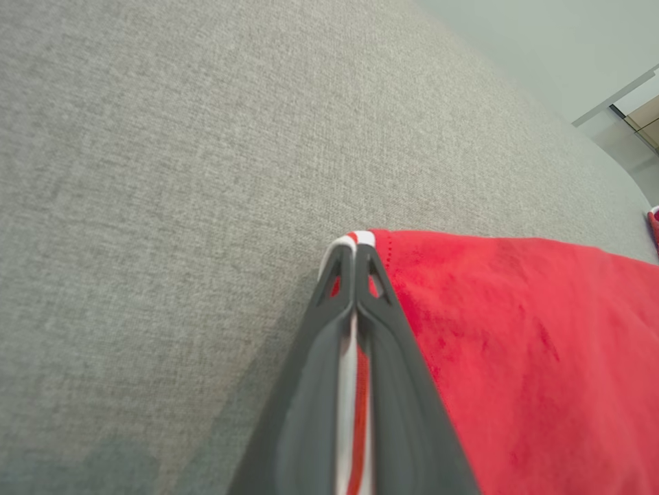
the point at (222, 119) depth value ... 12 cm
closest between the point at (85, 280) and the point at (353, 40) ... the point at (85, 280)
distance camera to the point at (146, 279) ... 9 cm
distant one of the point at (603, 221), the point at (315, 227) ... the point at (603, 221)
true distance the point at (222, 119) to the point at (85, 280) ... 7 cm
